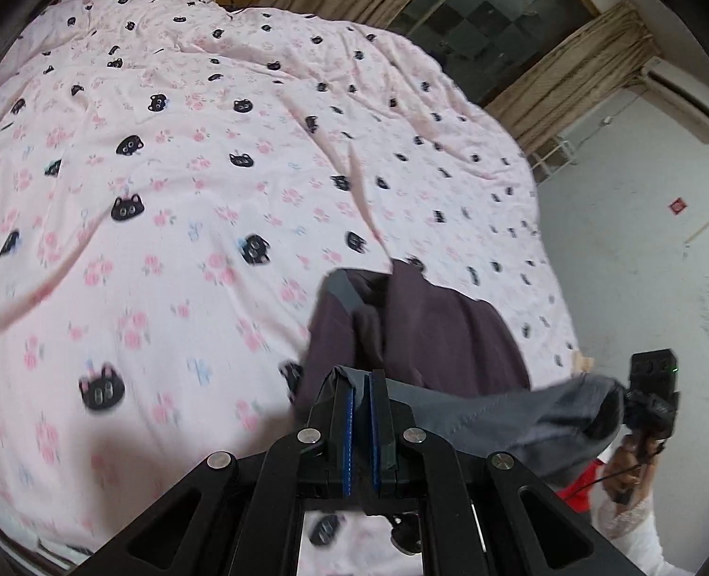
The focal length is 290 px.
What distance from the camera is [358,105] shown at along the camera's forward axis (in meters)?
0.603

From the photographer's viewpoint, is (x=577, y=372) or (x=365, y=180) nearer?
(x=365, y=180)

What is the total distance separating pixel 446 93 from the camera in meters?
0.693

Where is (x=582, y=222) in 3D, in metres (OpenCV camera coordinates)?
(1.509, -0.465, 1.445)

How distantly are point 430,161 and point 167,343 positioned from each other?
0.644m

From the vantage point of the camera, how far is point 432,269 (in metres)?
0.388

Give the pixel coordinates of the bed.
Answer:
(166, 199)

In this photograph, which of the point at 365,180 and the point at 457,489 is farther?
the point at 365,180

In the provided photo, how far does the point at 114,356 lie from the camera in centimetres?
12.8

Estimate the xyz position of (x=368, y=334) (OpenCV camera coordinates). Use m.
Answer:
(0.011, 0.037, 0.226)

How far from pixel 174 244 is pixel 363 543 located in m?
0.274

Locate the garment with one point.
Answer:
(430, 331)

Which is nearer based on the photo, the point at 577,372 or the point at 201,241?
the point at 201,241

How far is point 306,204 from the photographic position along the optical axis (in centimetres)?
31.9

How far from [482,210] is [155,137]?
69.1 cm

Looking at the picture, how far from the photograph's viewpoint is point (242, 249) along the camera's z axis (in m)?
0.232

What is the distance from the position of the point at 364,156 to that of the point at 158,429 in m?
0.472

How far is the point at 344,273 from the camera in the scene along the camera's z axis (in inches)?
10.59

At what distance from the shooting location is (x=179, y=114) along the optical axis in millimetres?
270
